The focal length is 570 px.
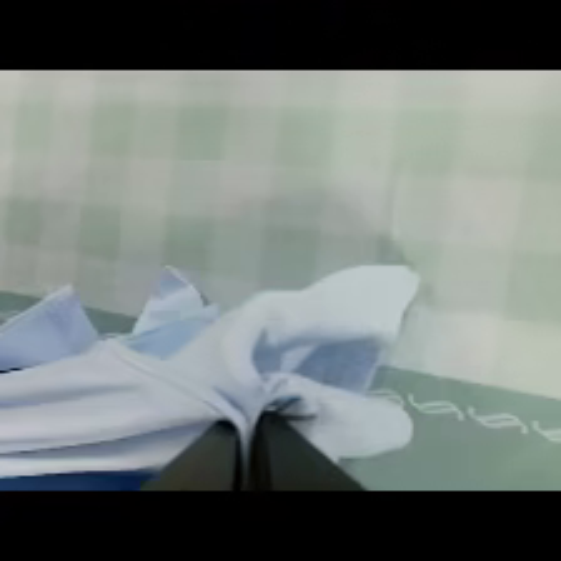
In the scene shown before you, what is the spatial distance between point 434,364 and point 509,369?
1.71 inches

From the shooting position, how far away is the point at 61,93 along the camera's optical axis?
478mm

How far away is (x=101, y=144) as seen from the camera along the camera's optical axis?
46.5 centimetres

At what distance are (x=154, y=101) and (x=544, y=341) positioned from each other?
325 mm

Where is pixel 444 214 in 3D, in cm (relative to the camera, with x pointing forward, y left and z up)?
(36.4, -12.7, 6.2)

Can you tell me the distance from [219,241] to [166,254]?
0.046m

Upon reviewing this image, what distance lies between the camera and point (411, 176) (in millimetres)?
374

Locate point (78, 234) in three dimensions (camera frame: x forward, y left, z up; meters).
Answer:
(0.474, 0.136, 0.064)

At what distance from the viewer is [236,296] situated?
0.415 metres

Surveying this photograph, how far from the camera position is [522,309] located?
34.8cm

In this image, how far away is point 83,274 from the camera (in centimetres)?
47.2

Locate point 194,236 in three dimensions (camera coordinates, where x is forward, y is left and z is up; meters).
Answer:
(0.435, 0.038, 0.057)

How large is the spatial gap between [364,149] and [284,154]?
0.057 metres

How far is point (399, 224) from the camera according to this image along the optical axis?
0.372 metres

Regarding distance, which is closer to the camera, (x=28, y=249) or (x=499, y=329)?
(x=499, y=329)

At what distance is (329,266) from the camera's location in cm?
38.8

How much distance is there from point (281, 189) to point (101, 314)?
0.178 meters

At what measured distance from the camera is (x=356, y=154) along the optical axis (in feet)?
1.276

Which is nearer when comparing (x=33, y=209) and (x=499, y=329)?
(x=499, y=329)

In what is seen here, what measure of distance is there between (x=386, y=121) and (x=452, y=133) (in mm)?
43
